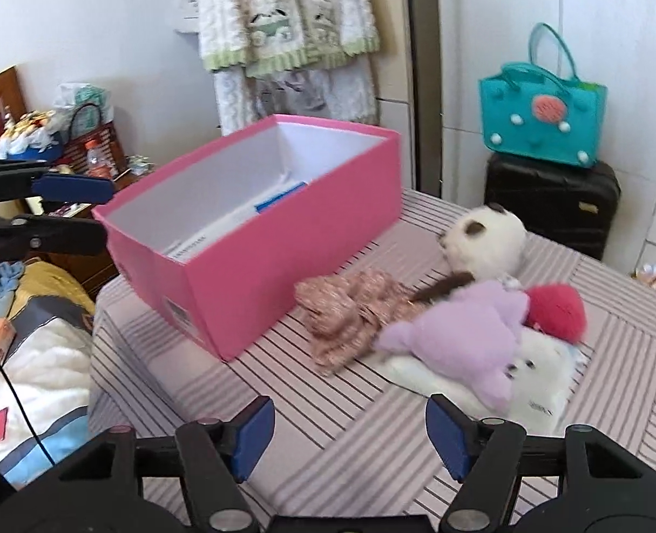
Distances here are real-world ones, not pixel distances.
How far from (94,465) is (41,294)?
1.018 meters

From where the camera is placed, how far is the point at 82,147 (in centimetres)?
111.6

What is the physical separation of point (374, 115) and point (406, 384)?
49.28 inches

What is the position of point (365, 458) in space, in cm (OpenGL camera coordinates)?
(2.4, -12.4, -24.0)

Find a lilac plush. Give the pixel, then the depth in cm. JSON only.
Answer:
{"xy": [462, 339], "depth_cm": 24.7}

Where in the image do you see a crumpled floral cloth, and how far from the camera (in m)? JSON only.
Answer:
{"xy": [344, 312], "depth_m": 0.288}

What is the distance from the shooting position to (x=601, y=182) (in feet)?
2.512

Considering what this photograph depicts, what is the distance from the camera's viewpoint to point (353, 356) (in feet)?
0.962

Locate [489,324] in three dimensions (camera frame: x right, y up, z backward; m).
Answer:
(0.108, -0.037, -0.253)

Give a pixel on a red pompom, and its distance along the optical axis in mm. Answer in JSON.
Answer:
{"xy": [557, 310], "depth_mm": 281}

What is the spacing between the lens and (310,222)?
0.344m

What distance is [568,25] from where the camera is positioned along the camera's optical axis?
2.419ft

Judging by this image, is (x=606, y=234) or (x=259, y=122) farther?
(x=606, y=234)

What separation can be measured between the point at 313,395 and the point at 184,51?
1552mm

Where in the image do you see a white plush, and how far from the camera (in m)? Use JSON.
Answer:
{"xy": [533, 372], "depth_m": 0.250}

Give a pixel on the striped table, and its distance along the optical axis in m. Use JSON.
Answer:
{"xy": [333, 442], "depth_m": 0.253}

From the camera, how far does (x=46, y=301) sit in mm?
805

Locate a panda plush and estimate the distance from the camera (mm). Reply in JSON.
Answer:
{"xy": [487, 237], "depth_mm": 326}

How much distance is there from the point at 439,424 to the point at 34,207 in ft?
4.364

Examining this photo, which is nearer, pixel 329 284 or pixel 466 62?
pixel 329 284

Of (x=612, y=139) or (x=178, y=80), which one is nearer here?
(x=612, y=139)

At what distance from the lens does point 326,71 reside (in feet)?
4.111

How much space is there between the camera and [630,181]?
846mm
